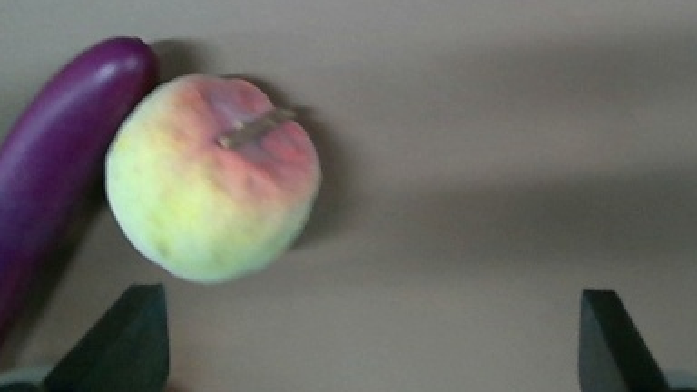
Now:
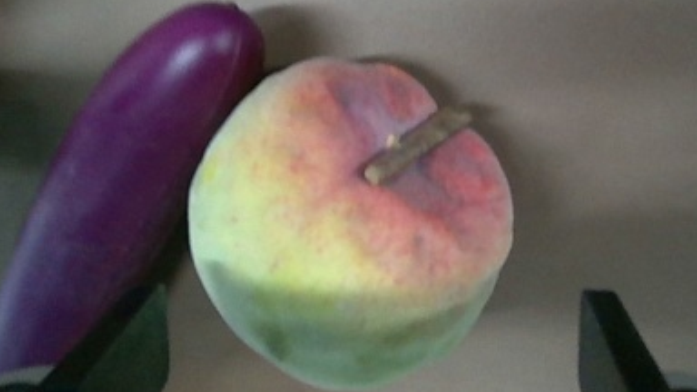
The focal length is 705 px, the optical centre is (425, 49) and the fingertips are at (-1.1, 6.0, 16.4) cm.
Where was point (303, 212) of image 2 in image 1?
[181, 163]
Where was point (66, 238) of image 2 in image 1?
[14, 196]
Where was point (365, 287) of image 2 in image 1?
[218, 208]
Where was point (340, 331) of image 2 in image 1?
[203, 236]
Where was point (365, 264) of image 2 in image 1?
[218, 193]
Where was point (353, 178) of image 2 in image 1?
[212, 144]
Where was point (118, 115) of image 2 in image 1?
[56, 110]
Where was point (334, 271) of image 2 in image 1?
[199, 198]
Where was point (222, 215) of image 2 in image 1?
[129, 167]
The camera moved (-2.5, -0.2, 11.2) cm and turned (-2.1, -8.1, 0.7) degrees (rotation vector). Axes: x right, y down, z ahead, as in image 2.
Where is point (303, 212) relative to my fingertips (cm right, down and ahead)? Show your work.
Same point in image 1: (181, 163)
Lens distortion: small
With the camera's turn undone = (181, 163) rotated by (2.1, 8.1, -0.7) degrees = (290, 135)
Disparity in y = 135 − 212 = -77 px
Pixels from centre = 135 − 49 = 86 px
Depth = (focal length × move down − pixels from centre × move ahead) ÷ disparity = (705 × (-0.2) − 86 × 11.2) ÷ (-77) = (-141 − 963.2) ÷ (-77) = -1104.2 ÷ (-77) = 14.3 cm
Right of the camera = (x − centre x) × depth ÷ focal length = (303 − 425) × 14.3 ÷ 705 = -2.5 cm
Down from the camera = (y − centre y) × depth ÷ focal length = (212 − 49) × 14.3 ÷ 705 = 3.3 cm
From the fingertips = (right, down, depth) − fingertips = (-2.5, 3.3, 14.3) − (-1.1, 6.0, 16.4) = (-1.4, -2.7, -2.1) cm
Is that point where the fingertips would close? no
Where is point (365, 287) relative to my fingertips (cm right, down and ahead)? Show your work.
Same point in image 1: (218, 208)
Lens distortion: small
With the camera's turn undone = (218, 208) rotated by (2.1, 8.1, -0.7) degrees = (325, 178)
Disparity in y = 178 − 287 = -109 px
Pixels from centre = 178 − 49 = 129 px
Depth = (focal length × move down − pixels from centre × move ahead) ÷ disparity = (705 × (-0.2) − 129 × 11.2) ÷ (-109) = (-141 − 1444.8) ÷ (-109) = -1585.8 ÷ (-109) = 14.5 cm
Right of the camera = (x − centre x) × depth ÷ focal length = (365 − 425) × 14.5 ÷ 705 = -1.2 cm
Down from the camera = (y − centre y) × depth ÷ focal length = (287 − 49) × 14.5 ÷ 705 = 4.9 cm
From the fingertips = (right, down, depth) − fingertips = (-1.2, 4.9, 14.5) − (-1.1, 6.0, 16.4) = (-0.1, -1.1, -1.9) cm
Is that point where the fingertips would close? maybe
